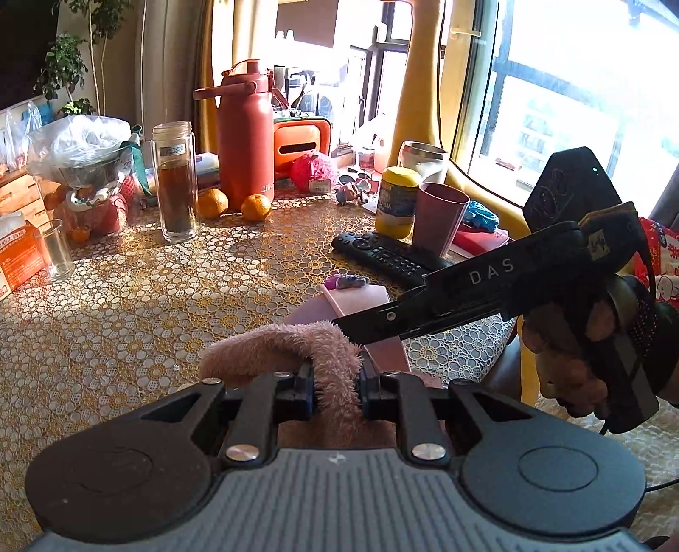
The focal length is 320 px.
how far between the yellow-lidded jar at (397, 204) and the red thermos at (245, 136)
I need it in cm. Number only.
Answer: 27.3
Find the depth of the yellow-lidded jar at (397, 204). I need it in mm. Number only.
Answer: 461
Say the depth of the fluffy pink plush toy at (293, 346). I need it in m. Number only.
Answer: 0.127
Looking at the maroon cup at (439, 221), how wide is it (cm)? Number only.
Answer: 6.5
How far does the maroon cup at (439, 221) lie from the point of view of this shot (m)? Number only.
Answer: 0.429
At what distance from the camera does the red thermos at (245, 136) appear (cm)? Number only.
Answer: 47.3
